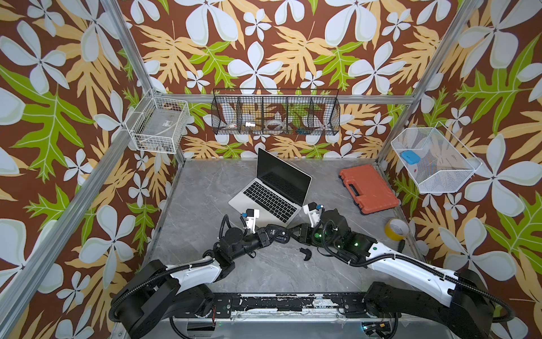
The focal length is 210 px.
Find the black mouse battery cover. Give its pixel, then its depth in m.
(307, 252), 0.882 m
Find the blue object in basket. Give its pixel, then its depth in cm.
(411, 157), 87.0 cm
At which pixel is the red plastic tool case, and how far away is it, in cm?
(368, 192), 101.5 cm
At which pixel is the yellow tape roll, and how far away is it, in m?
(396, 229), 0.948 m
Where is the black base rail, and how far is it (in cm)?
(253, 306), 76.4 cm
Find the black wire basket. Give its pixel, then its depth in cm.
(245, 111), 98.6 cm
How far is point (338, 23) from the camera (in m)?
0.731
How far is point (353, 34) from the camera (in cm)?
75.7
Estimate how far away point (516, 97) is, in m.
0.557
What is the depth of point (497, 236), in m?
0.600
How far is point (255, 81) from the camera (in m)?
0.898
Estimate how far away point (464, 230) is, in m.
0.709
